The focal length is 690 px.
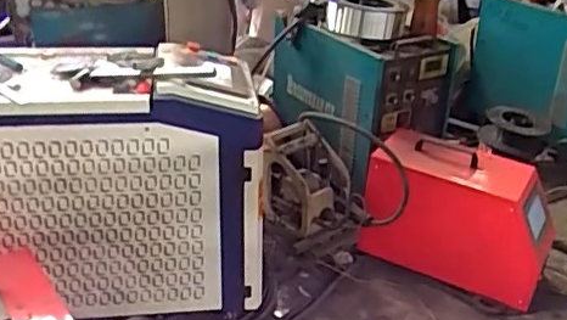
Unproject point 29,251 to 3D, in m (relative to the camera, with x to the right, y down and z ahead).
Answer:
(-0.617, 0.223, 1.699)

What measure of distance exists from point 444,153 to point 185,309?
0.917 meters

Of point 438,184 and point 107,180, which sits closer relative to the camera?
point 107,180

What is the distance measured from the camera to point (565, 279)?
221.4 cm

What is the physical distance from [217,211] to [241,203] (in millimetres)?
66

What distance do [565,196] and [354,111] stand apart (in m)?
0.931

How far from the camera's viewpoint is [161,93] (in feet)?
5.450

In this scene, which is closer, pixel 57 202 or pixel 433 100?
pixel 57 202

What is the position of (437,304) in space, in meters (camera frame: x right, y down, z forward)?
(0.476, 0.448, 2.113)

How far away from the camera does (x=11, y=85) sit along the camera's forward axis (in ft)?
5.424

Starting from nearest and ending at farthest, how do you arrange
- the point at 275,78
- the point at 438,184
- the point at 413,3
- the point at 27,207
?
the point at 27,207, the point at 438,184, the point at 413,3, the point at 275,78

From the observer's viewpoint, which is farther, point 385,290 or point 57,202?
point 385,290

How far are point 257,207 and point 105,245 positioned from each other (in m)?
0.404

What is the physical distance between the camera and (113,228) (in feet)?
5.718

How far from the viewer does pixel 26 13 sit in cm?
237.8

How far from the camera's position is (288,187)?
221.5 cm

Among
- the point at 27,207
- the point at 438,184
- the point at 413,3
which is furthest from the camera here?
the point at 413,3

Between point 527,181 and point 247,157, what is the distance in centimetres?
89.2

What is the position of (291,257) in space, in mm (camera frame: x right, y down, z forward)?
(26, 309, 2189)

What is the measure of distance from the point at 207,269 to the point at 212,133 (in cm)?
39.7

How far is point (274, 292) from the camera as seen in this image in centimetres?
205.3

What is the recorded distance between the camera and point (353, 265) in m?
2.202

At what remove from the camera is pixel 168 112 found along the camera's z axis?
1.647m
